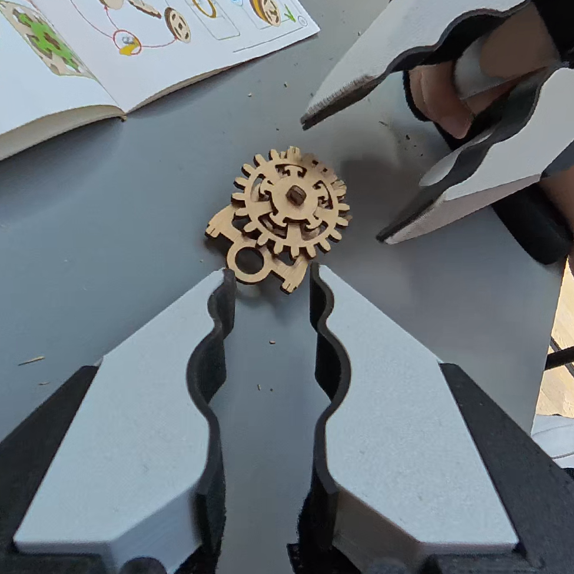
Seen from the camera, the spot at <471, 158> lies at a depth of 183 mm.
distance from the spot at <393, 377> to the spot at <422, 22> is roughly 133 mm
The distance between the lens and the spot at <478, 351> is 258 mm.
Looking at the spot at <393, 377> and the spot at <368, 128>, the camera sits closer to the spot at <393, 377>.
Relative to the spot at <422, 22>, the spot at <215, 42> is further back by 44 mm.
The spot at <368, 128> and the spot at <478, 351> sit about 137 mm from each other.
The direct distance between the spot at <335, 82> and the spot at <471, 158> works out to 59 mm.
